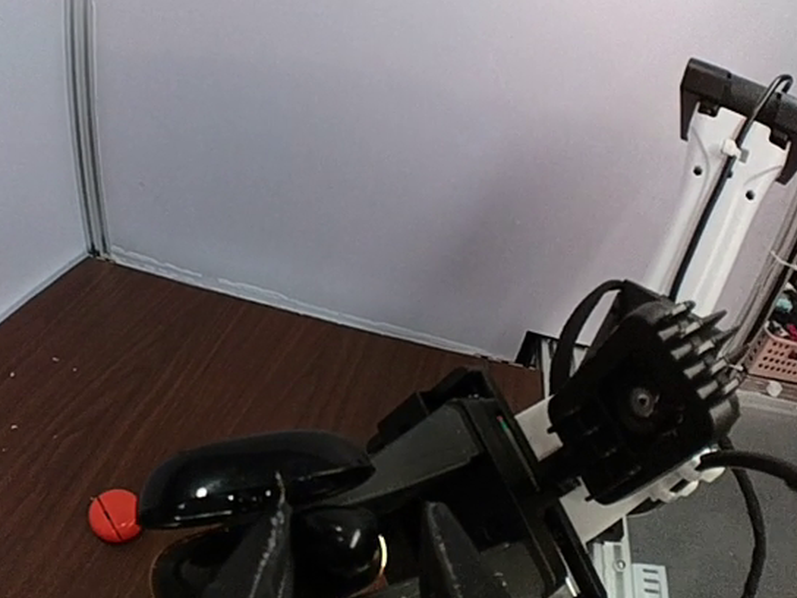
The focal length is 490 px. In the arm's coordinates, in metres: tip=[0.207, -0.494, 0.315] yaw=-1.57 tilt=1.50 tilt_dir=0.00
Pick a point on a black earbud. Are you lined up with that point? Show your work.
Black earbud: at (339, 541)
Where the gripper would land, going straight down: (355, 533)
Error right in the picture ≈ -0.003 m
Error up in the picture ≈ -0.002 m
Picture right, in the arm's axes = (cos(yaw), sin(yaw)) = (cos(-1.57), sin(-1.57)) = (0.001, -1.000)
Picture up, in the arm's axes = (-sin(yaw), cos(yaw)) = (1.000, 0.001)
Move = error right * picture right + error up * picture up = -0.003 * (0.001, -1.000) + (-0.002) * (1.000, 0.001) = (-0.002, 0.003) m
Target = tip + move = (0.207, -0.494) + (-0.002, 0.003) = (0.205, -0.491) m
Length of the move = sqrt((-0.002)^2 + 0.003^2) = 0.004 m
Lined up (within 0.02 m)? 0.004 < 0.02, so yes
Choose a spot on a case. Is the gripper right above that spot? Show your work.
Case: at (254, 475)
Where the gripper would land, going straight down: (355, 533)
Error right in the picture ≈ -0.021 m
Error up in the picture ≈ 0.005 m
Picture right, in the arm's axes = (cos(yaw), sin(yaw)) = (cos(-1.57), sin(-1.57)) = (0.001, -1.000)
Picture up, in the arm's axes = (-sin(yaw), cos(yaw)) = (1.000, 0.001)
Move = error right * picture right + error up * picture up = -0.021 * (0.001, -1.000) + 0.005 * (1.000, 0.001) = (0.005, 0.021) m
Target = tip + move = (0.207, -0.494) + (0.005, 0.021) = (0.212, -0.473) m
Length of the move = sqrt(0.005^2 + 0.021^2) = 0.022 m
Lined up (within 0.02 m)? 0.022 >= 0.02, so no
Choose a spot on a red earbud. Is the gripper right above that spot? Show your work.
Red earbud: at (115, 515)
Where the gripper would land, going straight down: (355, 533)
Error right in the picture ≈ -0.180 m
Error up in the picture ≈ 0.148 m
Picture right, in the arm's axes = (cos(yaw), sin(yaw)) = (cos(-1.57), sin(-1.57)) = (0.001, -1.000)
Picture up, in the arm's axes = (-sin(yaw), cos(yaw)) = (1.000, 0.001)
Move = error right * picture right + error up * picture up = -0.180 * (0.001, -1.000) + 0.148 * (1.000, 0.001) = (0.148, 0.180) m
Target = tip + move = (0.207, -0.494) + (0.148, 0.180) = (0.355, -0.314) m
Length of the move = sqrt(0.148^2 + 0.180^2) = 0.233 m
Lined up (within 0.02 m)? 0.233 >= 0.02, so no
